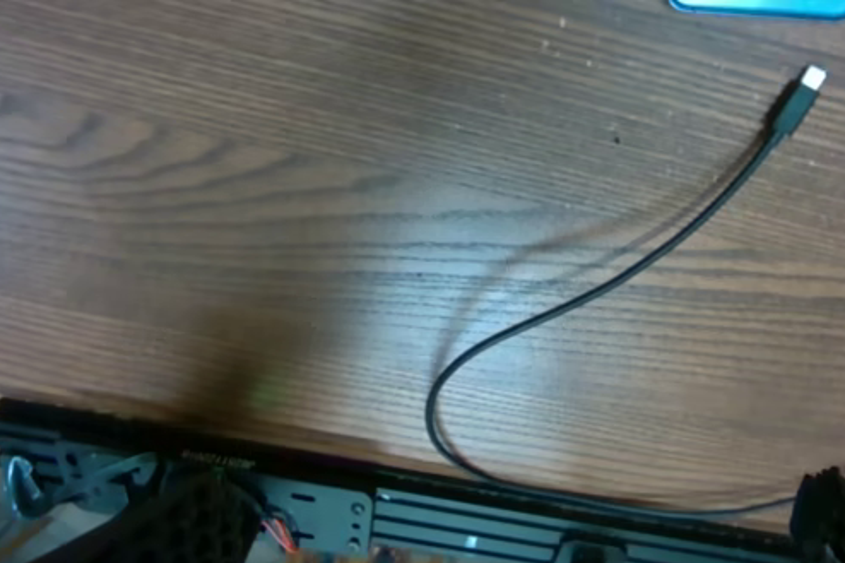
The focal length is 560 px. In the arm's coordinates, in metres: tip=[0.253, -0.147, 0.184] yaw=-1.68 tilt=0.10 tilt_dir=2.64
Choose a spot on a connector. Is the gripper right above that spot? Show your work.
Connector: pixel (799, 100)
Where the gripper would land: (520, 167)
Error right in the image: about 0.116 m
Error up in the image: about 0.035 m
Image right, in the arm's axes = (cos(yaw), sin(yaw)) = (cos(-1.68), sin(-1.68)) = (-0.109, -0.994)
Image up, in the arm's axes = (-sin(yaw), cos(yaw)) = (0.994, -0.109)
Move = error right * image right + error up * image up = 0.116 * (-0.109, -0.994) + 0.035 * (0.994, -0.109) = (0.022, -0.119) m
New position = tip + move = (0.253, -0.147) + (0.022, -0.119) = (0.275, -0.266) m
Distance to move = sqrt(0.022^2 + (-0.119)^2) = 0.121 m
Lined up (within 0.02 m)? 0.121 >= 0.02, so no
